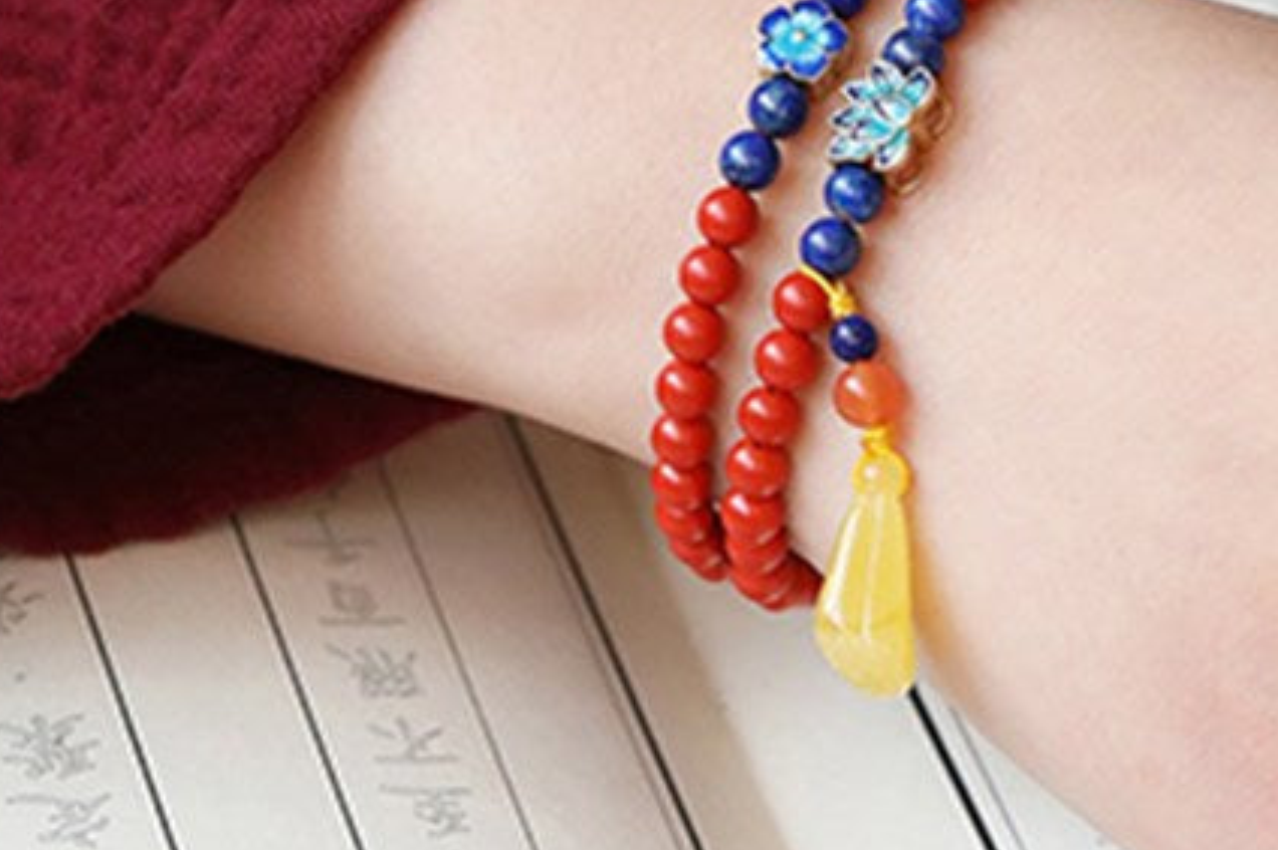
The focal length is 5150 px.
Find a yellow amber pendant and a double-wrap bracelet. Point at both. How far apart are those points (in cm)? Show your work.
Yellow amber pendant: pixel (872, 580), depth ≈ 41.3 cm
Double-wrap bracelet: pixel (827, 269), depth ≈ 41.4 cm
Gap in the image plane ≈ 2.5 cm
Depth gap = 41.4 - 41.3 = 0.1 cm
Straight-line distance = sqrt(gap in the image plane^2 + depth gap^2) = sqrt(2.5^2 + 0.1^2) = 2.5 cm
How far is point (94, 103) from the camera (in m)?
0.427
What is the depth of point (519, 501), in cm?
46.2
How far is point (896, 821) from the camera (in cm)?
43.3
